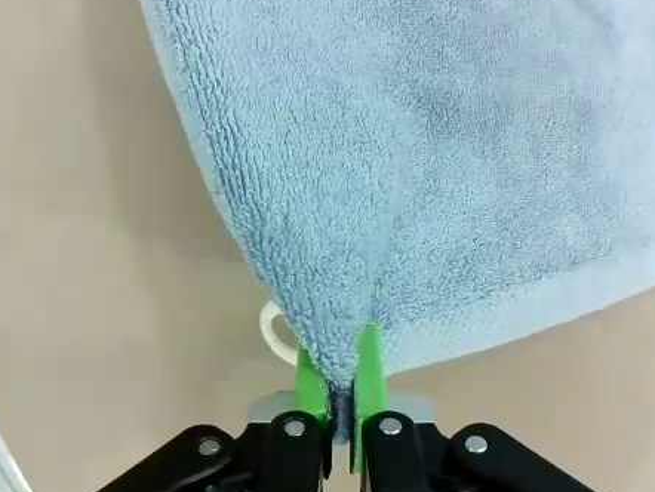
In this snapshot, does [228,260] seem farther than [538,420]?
No

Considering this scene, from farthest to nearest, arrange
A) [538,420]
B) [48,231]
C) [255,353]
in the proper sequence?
[538,420], [255,353], [48,231]

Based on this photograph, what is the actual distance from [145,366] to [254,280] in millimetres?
61

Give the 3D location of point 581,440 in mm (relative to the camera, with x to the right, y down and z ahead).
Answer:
(136, 105, 252)

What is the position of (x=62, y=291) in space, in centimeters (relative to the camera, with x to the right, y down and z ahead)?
(-10.5, 1.9, 19.5)

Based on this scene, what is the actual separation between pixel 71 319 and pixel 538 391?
0.211 metres

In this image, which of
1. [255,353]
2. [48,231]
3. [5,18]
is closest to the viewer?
[5,18]

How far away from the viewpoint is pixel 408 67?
0.169m

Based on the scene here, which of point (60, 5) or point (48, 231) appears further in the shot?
point (48, 231)

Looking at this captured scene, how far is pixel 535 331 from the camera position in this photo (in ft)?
0.665

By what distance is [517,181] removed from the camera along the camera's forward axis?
185 millimetres

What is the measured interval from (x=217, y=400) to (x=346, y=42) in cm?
15.2

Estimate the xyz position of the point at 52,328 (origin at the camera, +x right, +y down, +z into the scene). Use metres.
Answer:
(-0.113, 0.035, 0.200)

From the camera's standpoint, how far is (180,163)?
183 mm

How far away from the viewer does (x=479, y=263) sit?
187 millimetres

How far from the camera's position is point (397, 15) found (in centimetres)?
16.4

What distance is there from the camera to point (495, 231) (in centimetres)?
18.6

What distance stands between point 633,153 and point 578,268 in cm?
5.3

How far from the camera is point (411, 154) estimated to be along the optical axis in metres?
0.175

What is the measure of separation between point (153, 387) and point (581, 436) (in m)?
0.215

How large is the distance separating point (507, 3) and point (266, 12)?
0.277ft

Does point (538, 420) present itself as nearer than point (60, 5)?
No

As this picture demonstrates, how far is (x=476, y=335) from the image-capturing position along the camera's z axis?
0.195 meters
